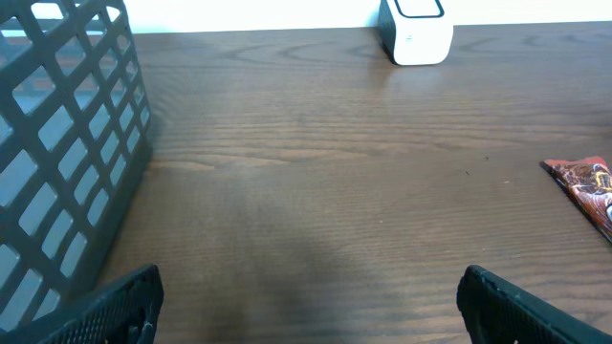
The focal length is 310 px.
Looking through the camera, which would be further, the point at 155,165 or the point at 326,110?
the point at 326,110

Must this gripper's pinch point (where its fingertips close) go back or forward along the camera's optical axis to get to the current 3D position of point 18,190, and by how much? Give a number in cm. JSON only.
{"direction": "forward", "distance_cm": 4.6}

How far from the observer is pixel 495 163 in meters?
0.326

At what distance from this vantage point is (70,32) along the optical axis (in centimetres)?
16.8

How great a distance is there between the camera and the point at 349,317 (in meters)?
0.215

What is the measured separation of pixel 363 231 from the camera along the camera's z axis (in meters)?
0.264

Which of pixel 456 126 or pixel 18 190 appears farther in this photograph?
pixel 456 126

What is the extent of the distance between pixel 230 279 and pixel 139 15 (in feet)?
1.642

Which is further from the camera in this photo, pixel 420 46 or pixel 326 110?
pixel 420 46

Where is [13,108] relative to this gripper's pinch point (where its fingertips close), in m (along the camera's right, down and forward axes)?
(-0.127, -0.062, 0.039)

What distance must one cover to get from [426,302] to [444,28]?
37.8 cm

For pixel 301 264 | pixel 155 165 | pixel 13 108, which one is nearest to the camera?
pixel 13 108

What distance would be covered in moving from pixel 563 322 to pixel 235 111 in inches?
14.17

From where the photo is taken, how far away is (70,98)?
0.172 metres

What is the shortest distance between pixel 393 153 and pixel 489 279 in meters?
0.259

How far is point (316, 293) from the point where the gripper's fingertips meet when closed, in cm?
14.2

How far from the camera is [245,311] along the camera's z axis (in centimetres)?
21.5

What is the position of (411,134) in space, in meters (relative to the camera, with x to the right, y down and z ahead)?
(0.118, -0.044, 0.356)

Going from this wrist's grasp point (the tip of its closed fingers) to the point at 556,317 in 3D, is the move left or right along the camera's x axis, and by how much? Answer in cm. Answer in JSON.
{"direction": "right", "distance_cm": 5.2}

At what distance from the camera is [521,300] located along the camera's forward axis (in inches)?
2.77

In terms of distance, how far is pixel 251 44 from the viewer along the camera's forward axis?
19.89 inches

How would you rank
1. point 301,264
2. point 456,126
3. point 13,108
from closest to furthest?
point 13,108, point 301,264, point 456,126

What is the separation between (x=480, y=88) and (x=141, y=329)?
476mm

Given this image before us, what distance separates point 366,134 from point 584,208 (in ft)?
0.702

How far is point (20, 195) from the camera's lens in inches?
5.54

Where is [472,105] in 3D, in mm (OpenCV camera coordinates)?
(213, -87, 400)

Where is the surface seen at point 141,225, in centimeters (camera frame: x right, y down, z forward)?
(-14.1, 4.5, 26.0)
